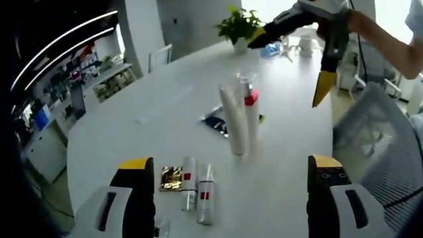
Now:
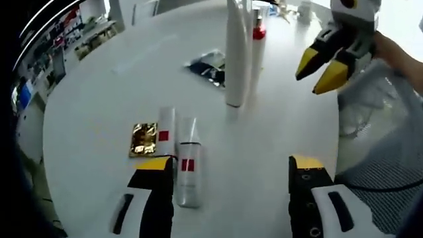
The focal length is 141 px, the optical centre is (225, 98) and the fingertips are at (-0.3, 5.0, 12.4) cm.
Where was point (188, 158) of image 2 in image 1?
[205, 191]
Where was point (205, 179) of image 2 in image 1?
[219, 208]
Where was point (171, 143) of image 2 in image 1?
[192, 181]
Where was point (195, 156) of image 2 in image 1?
[210, 190]
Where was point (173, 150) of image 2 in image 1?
[194, 186]
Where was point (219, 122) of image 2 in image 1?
[229, 168]
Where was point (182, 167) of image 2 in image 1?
[201, 197]
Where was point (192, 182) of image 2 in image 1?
[207, 207]
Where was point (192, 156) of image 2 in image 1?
[208, 190]
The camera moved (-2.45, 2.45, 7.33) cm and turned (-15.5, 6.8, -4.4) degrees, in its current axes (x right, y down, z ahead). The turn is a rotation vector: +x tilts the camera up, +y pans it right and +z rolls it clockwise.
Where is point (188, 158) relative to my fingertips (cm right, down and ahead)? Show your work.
In image 1: (205, 191)
Lens distortion: too large to triangulate
Estimated depth ≈ 15.3 cm
Right of the camera ≈ -4.4 cm
Down from the camera ≈ 7.2 cm
Offset = (right, down, depth) - fingertips = (-4.4, 7.2, 15.3) - (-0.3, 5.0, 12.4) = (-4.1, 2.2, 2.9) cm
Between the fingers? no
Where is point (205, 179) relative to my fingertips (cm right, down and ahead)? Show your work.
In image 1: (219, 208)
Lens distortion: too large to triangulate
Estimated depth ≈ 16.1 cm
Right of the camera ≈ -2.6 cm
Down from the camera ≈ 10.7 cm
Offset = (right, down, depth) - fingertips = (-2.6, 10.7, 16.1) - (-0.3, 5.0, 12.4) = (-2.3, 5.7, 3.7) cm
Between the fingers? no
